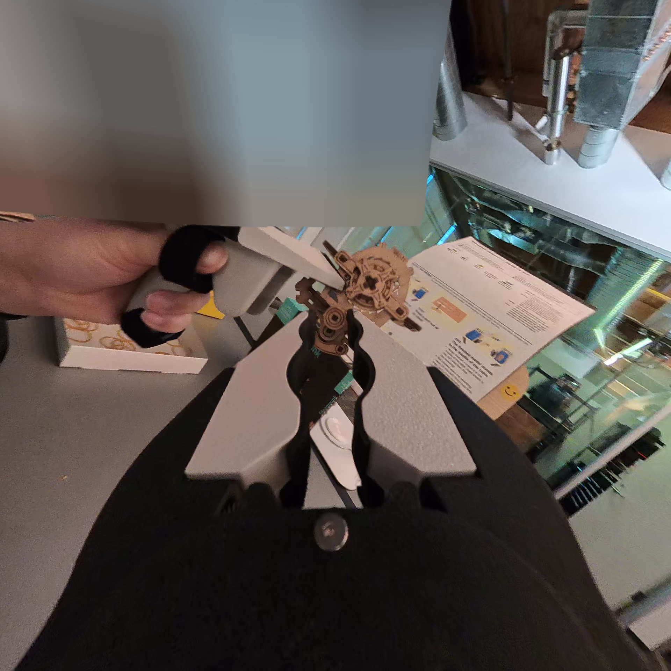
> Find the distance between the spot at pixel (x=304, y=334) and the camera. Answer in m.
0.116 metres
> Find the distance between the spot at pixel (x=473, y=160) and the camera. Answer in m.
2.864 metres
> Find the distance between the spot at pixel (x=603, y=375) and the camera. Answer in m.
4.639 metres
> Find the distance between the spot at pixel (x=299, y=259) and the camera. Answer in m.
0.155 metres
